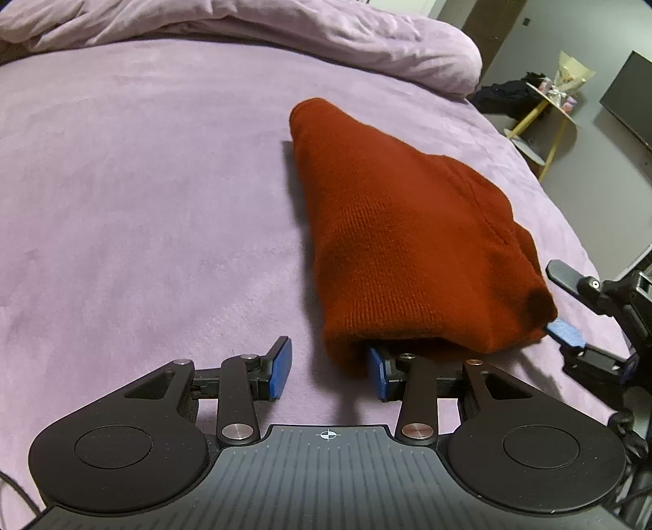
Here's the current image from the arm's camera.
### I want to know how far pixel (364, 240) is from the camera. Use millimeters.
Roughly 145 millimeters.

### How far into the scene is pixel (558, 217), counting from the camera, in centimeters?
Roughly 45.5 centimeters.

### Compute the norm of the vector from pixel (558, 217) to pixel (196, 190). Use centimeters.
Roughly 60.1 centimeters.

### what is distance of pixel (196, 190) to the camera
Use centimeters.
Roughly 22.5 centimeters.

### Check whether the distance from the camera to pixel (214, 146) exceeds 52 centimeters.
No.

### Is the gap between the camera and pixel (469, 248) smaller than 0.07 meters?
No.

